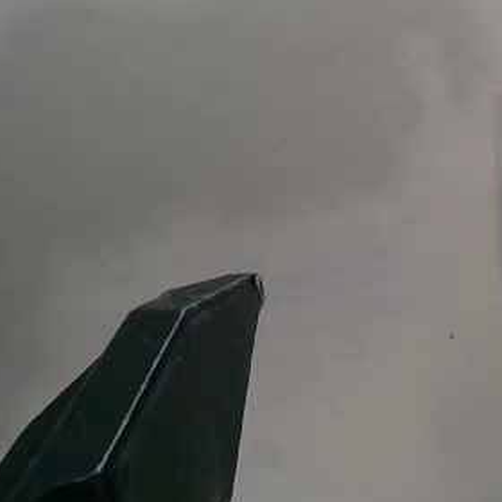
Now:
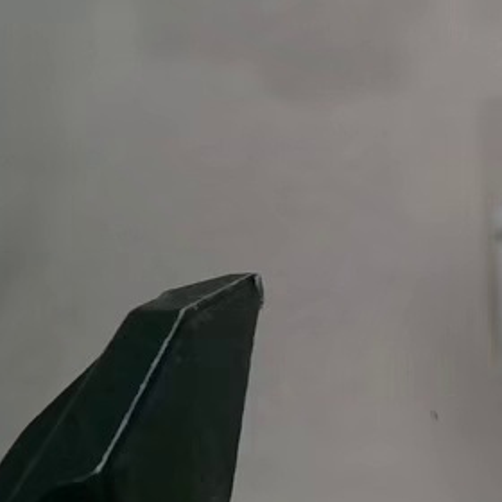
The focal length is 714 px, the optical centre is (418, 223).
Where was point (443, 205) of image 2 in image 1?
[460, 153]
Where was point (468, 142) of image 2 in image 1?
[482, 107]
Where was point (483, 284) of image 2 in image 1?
[493, 216]
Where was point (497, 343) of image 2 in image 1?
out of view
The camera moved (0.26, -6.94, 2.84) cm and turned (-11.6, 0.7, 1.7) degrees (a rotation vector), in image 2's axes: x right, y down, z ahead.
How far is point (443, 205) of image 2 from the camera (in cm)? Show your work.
In image 1: (460, 153)
Lens distortion: small
Without the rotation = (460, 153) rotated by (11.6, -0.7, -1.7) degrees = (448, 1)
Parallax in y = 1 - 205 = -204 px
Pixels from centre = 1 - 223 = -222 px
Depth = (focal length × move down - pixels from centre × move ahead) / parallax = (714 × (-6.94) - (-222) × 2.84) / (-204) = (-4955.16 - (-630.48)) / (-204) = -4324.68 / (-204) = 21.2 cm
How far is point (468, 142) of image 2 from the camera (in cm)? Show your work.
In image 1: (482, 107)
Lens distortion: small
Without the rotation = (482, 107) rotated by (11.6, -0.7, -1.7) degrees = (471, -50)
Parallax in y = -50 - 142 = -192 px
Pixels from centre = -50 - 223 = -273 px
Depth = (focal length × move down - pixels from centre × move ahead) / parallax = (714 × (-6.94) - (-273) × 2.84) / (-192) = (-4955.16 - (-775.32)) / (-192) = -4179.84 / (-192) = 21.8 cm
